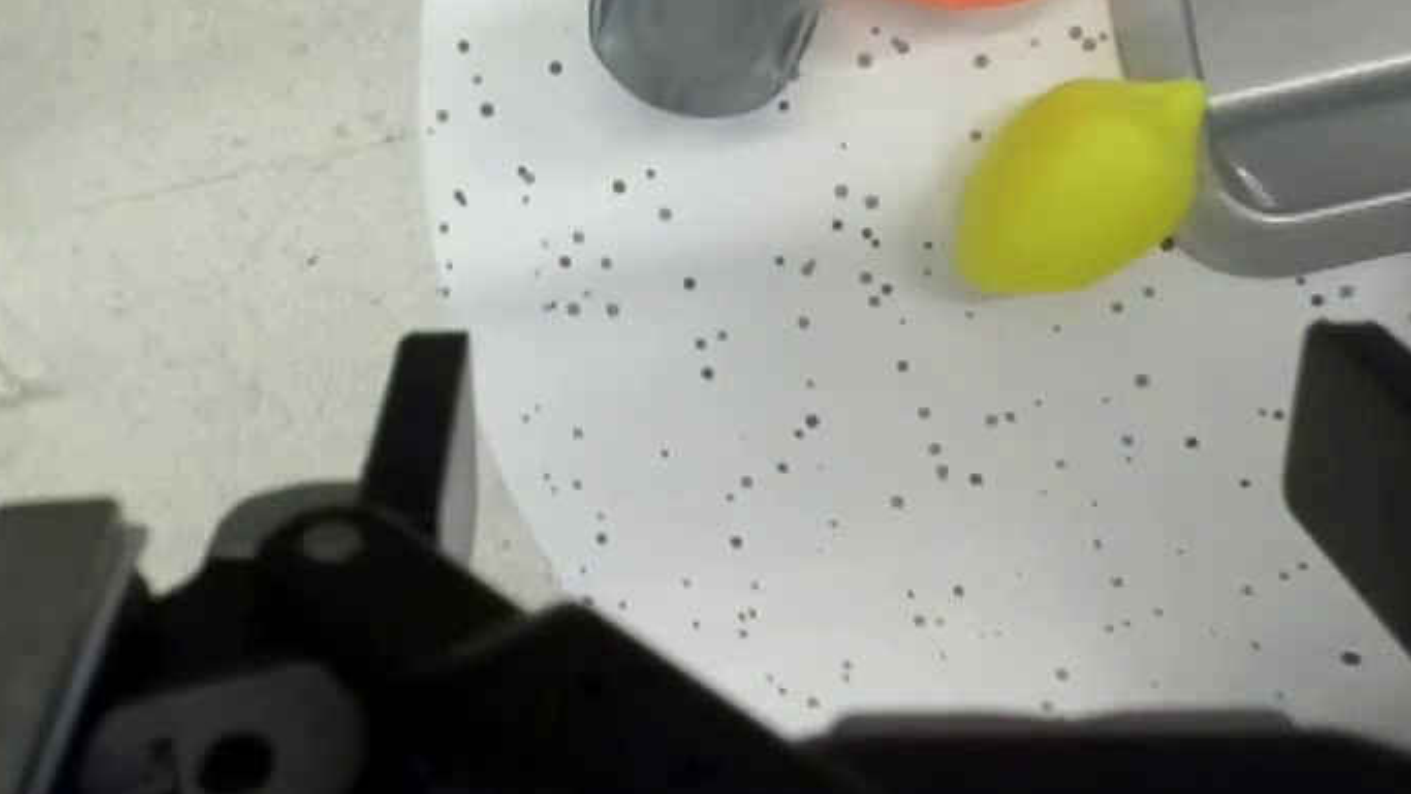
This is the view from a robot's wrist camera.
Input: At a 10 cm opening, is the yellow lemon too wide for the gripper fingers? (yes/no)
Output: no
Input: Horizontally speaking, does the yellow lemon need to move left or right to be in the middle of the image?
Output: left
